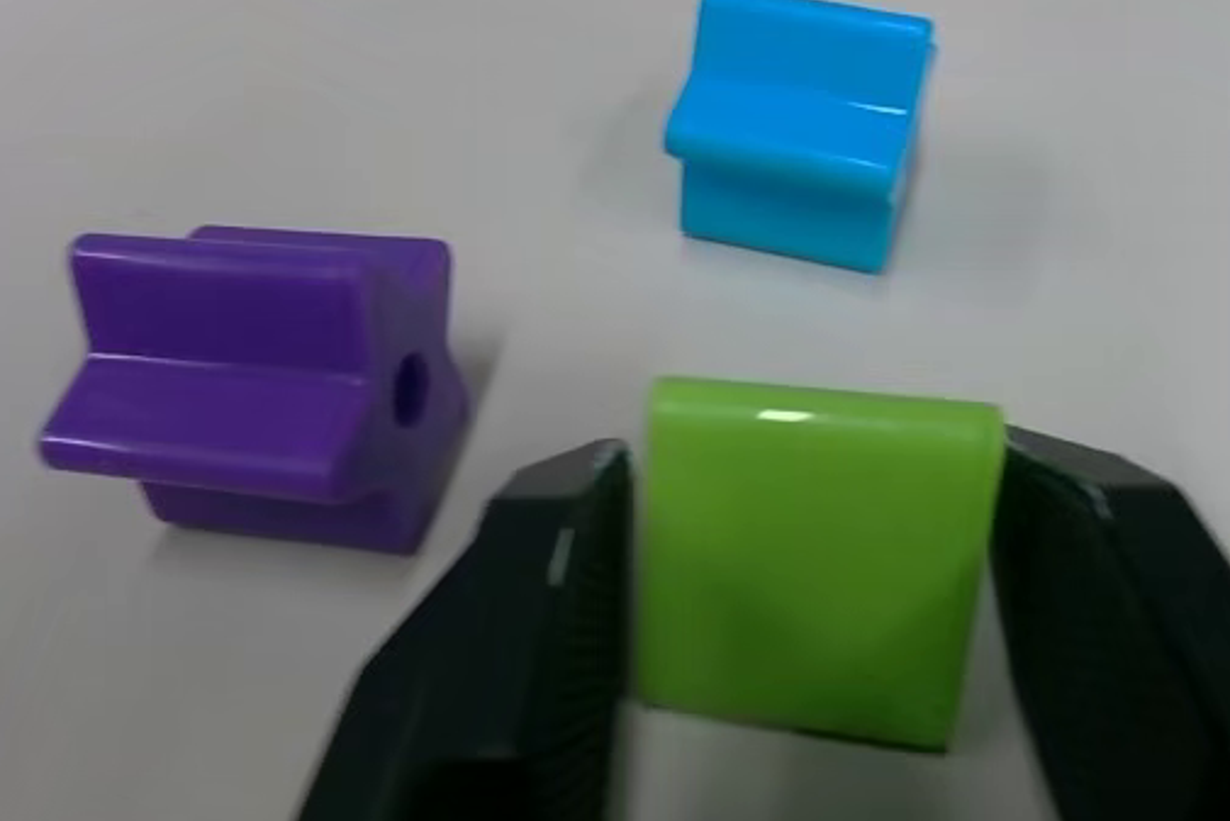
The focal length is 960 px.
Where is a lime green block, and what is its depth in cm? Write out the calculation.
Pixel: (822, 559)
Endpoints: (640, 547), (982, 580)
Span in the image = sqrt((982 - 640)**2 + (580 - 547)**2) = 344 px
Physical span ~ 2.9 cm
Distance from the camera = focal length * physical span / span in the image = 960 * 2.9 / 344 = 8.1 cm
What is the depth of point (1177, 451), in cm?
10.6
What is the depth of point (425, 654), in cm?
6.4
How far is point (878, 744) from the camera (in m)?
0.09
